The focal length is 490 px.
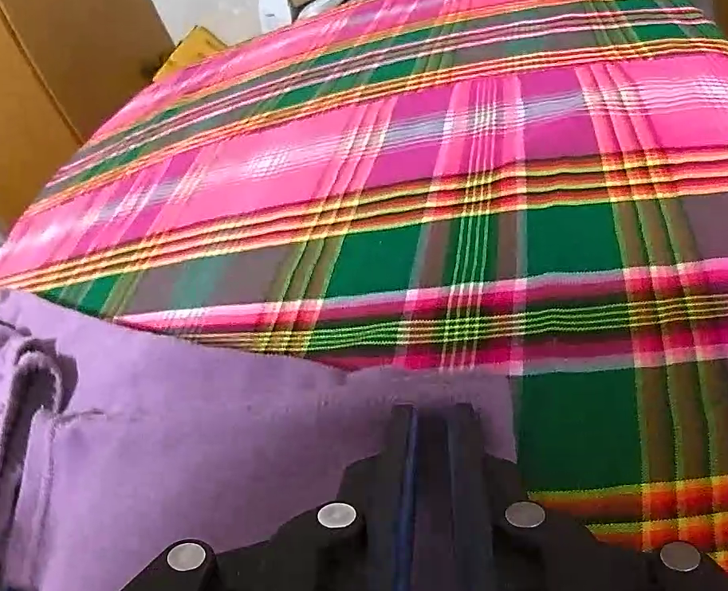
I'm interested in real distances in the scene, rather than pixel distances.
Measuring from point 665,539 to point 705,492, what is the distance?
0.017 m

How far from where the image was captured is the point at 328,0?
3.671ft

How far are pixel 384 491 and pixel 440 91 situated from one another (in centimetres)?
25.8

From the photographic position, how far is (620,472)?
110mm

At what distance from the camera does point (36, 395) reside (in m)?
0.215

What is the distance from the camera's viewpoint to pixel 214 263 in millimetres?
251

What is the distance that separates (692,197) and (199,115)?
0.431 m

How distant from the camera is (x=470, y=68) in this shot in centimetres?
29.5

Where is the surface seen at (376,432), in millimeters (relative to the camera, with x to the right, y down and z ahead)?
(3, 35, 123)

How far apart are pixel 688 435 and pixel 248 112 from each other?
0.388m

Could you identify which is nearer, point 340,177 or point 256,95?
point 340,177

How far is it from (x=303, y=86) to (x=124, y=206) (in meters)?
0.177

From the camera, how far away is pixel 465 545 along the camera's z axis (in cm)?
7.1

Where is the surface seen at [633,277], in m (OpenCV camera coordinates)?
(0.090, -0.006, 0.147)

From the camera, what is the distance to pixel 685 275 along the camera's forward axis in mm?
139

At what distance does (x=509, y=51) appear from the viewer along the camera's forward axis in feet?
0.967

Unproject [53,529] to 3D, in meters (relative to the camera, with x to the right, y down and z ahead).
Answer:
(-0.127, 0.090, 0.150)

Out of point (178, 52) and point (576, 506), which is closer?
point (576, 506)

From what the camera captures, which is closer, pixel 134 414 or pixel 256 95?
pixel 134 414

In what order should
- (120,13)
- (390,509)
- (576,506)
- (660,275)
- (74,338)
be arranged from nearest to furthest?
1. (390,509)
2. (576,506)
3. (660,275)
4. (74,338)
5. (120,13)

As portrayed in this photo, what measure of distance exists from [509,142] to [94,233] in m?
0.327

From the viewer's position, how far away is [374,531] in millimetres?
77

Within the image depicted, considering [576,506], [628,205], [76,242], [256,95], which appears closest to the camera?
[576,506]
